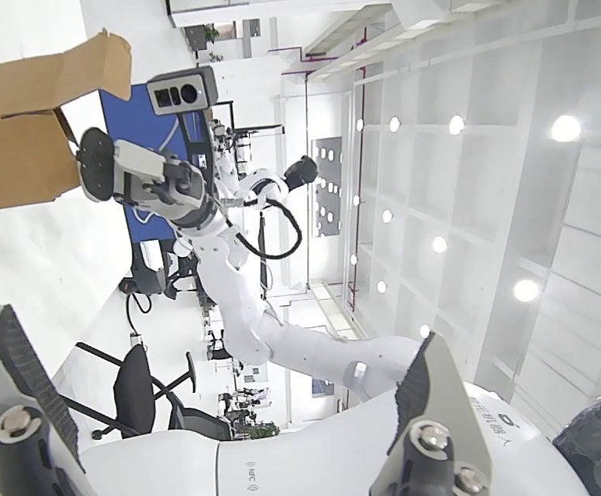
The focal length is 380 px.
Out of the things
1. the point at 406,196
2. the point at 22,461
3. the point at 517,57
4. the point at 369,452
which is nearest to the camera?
the point at 22,461

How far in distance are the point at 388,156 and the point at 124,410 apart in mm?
5817

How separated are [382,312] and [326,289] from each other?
99.0 cm

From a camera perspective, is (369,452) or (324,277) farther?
(324,277)

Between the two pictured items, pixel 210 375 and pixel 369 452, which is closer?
pixel 369 452

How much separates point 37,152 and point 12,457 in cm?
29.1

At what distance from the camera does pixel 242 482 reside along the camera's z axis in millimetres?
382

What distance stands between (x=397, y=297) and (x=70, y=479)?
6.34m

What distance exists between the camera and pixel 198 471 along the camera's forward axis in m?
0.38

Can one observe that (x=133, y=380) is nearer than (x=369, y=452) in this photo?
No

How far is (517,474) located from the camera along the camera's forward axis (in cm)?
37.9

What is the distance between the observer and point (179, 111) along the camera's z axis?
1.294 ft

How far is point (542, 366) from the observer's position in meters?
4.34

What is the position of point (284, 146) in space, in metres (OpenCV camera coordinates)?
(-0.282, -1.651, 6.587)

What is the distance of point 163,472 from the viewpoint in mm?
369

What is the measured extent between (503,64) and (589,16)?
897mm

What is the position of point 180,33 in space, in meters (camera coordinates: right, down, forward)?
(-1.966, -3.514, 6.465)

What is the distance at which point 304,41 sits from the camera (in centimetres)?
682.1

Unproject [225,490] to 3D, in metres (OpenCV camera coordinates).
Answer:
(-0.078, 0.269, 0.372)

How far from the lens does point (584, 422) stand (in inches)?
20.65

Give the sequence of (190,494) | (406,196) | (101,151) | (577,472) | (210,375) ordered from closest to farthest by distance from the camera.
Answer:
1. (101,151)
2. (190,494)
3. (577,472)
4. (210,375)
5. (406,196)

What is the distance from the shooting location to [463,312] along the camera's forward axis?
496.1 cm

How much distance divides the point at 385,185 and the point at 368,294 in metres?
1.82
